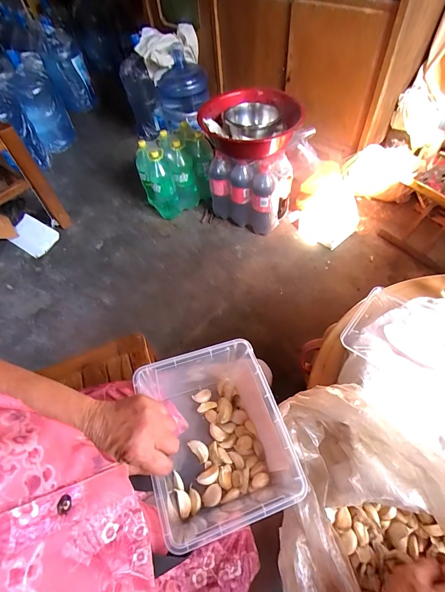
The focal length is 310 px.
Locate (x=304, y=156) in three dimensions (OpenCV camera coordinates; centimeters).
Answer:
(36.3, -62.2, 139.1)

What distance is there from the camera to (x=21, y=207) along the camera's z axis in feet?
4.787

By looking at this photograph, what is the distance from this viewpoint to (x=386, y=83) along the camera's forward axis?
1.074 meters

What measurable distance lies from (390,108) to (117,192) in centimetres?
121.0

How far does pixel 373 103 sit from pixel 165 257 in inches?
38.20

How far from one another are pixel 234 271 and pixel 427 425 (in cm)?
90.6

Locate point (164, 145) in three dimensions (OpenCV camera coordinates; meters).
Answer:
(-0.232, -0.606, 1.254)

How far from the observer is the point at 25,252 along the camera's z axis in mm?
1317

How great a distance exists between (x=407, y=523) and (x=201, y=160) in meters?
1.290

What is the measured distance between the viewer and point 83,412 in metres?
0.343

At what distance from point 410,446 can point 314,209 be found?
1196mm

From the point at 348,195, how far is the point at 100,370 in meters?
1.221

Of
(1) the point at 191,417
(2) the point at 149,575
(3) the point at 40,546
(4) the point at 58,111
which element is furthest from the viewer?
(4) the point at 58,111

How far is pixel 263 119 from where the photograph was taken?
116.4cm

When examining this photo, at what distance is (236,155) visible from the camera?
1124mm

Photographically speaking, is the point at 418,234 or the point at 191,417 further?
the point at 418,234

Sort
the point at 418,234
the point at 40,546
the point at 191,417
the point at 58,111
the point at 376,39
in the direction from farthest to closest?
the point at 58,111
the point at 418,234
the point at 376,39
the point at 191,417
the point at 40,546

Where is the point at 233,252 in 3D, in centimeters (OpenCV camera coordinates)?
(4.4, -18.0, 129.6)

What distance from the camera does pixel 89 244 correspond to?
1.364 metres

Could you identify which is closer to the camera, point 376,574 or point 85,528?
point 85,528

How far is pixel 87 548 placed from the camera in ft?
0.754

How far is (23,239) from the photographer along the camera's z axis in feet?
4.470
